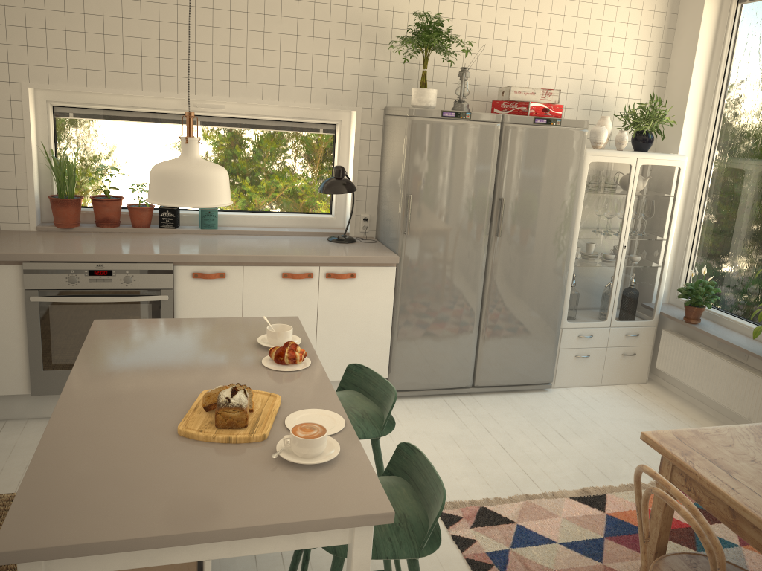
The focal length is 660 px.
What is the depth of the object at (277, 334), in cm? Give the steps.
Edge pixels: (266, 334), (292, 334)
Actual size ≈ 9.5 cm
Size in the image = 292 − 266 = 26 px
Depth = focal length × actual size / size in the image = 660 × 9.5 / 26 = 241.2 cm
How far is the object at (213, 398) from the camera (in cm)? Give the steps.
Edge pixels: (226, 385), (207, 411)
Actual size ≈ 9.3 cm
Size in the image = √((226 − 207)² + (411 − 385)²) = 32 px
Depth = focal length × actual size / size in the image = 660 × 9.3 / 32 = 191.8 cm
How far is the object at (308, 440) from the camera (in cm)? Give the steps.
Edge pixels: (283, 439), (327, 439)
Actual size ≈ 10.9 cm
Size in the image = 327 − 283 = 44 px
Depth = focal length × actual size / size in the image = 660 × 10.9 / 44 = 163.5 cm
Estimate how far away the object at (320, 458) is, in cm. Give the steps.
Edge pixels: (276, 449), (339, 451)
Actual size ≈ 16.1 cm
Size in the image = √((339 − 276)² + (451 − 449)²) = 63 px
Depth = focal length × actual size / size in the image = 660 × 16.1 / 63 = 168.7 cm
